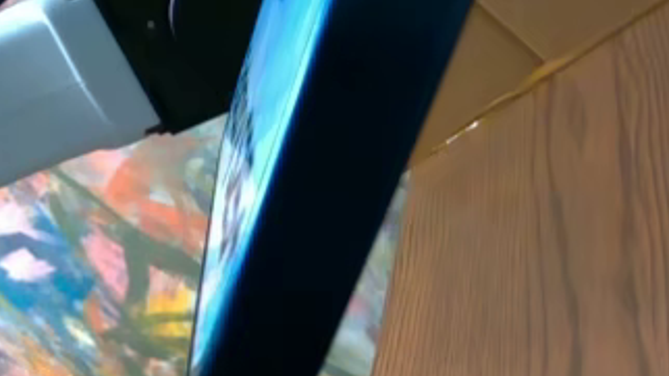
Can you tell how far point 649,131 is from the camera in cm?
56.4 centimeters
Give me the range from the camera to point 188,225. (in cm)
106.6 centimeters
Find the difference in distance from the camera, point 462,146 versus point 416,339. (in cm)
15.8 centimeters
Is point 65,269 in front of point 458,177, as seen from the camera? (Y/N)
N
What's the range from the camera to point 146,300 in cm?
125.4 centimeters
